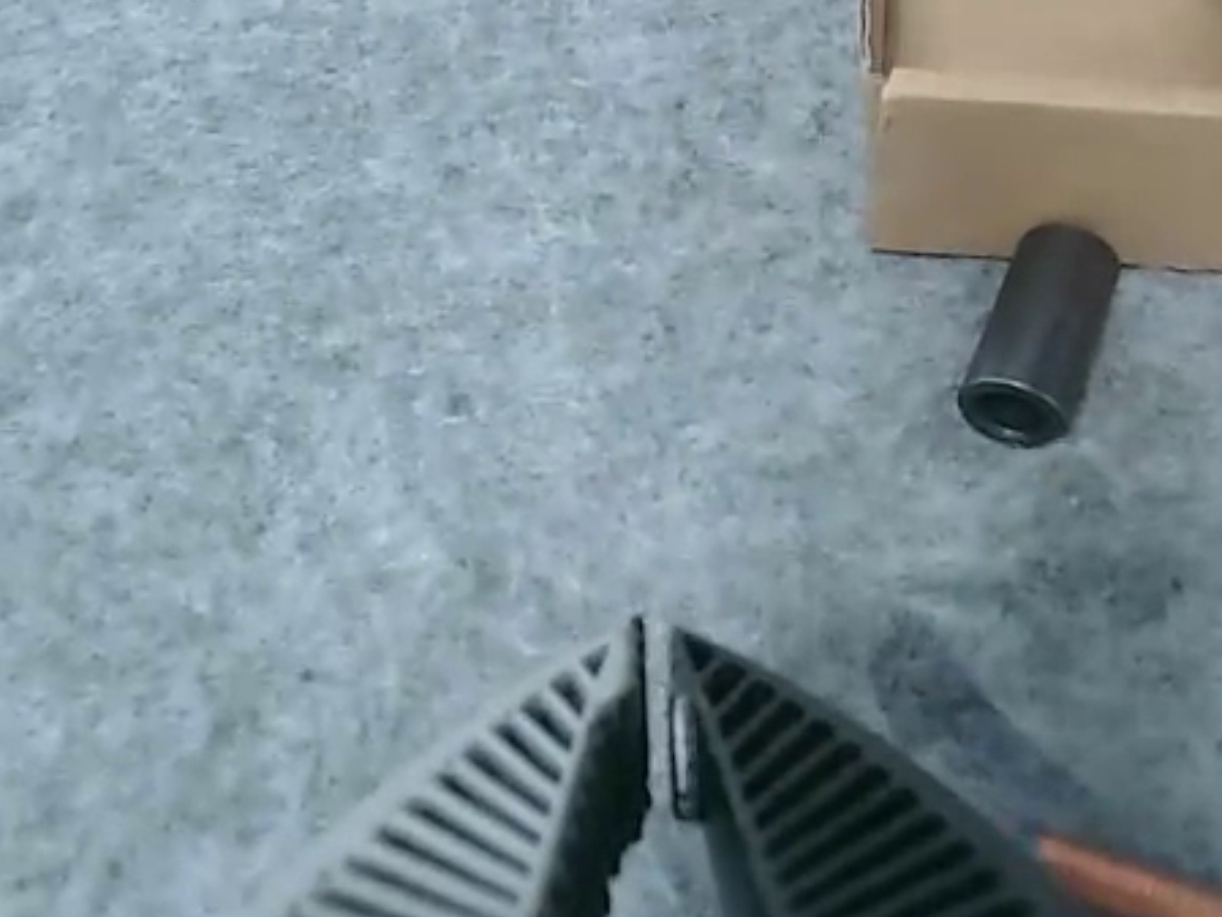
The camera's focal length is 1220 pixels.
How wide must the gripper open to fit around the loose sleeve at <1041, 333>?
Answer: about 1.8 centimeters
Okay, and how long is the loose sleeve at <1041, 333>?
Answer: about 3.8 centimeters
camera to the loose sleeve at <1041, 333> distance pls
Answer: about 19.0 centimeters
